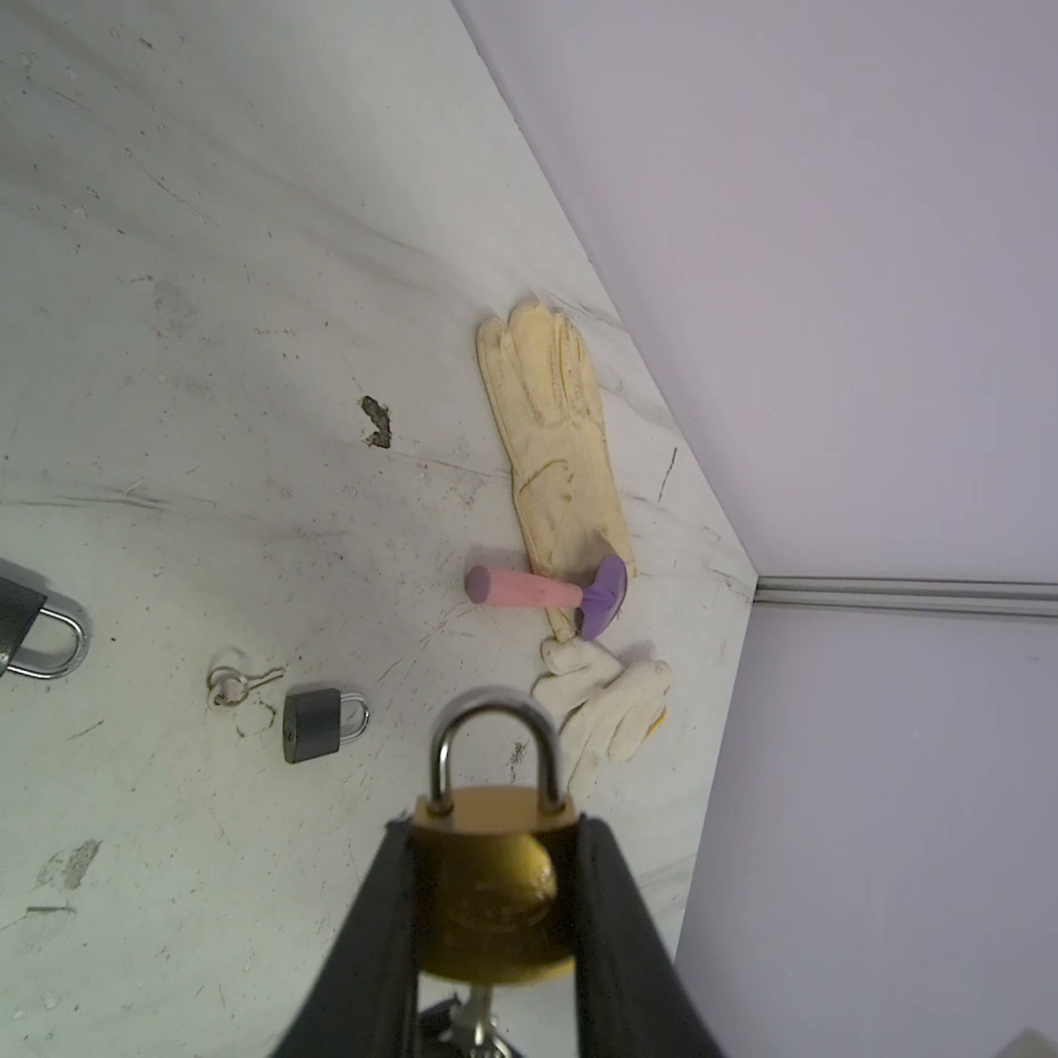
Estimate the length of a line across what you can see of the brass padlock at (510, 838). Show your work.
Actual size ≈ 2.4 cm
Opposite edges: (413, 838), (576, 838)
Size in pixels = 576 - 413 = 163 px
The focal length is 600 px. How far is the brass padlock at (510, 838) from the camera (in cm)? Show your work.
Depth = focal length · actual size / size in pixels = 600 · 2.4 / 163 = 8.8 cm
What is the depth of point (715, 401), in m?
0.640
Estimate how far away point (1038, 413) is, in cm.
51.1
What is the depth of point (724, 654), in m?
0.734
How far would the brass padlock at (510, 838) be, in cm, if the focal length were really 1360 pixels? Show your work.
Depth = focal length · actual size / size in pixels = 1360 · 2.4 / 163 = 20.0 cm
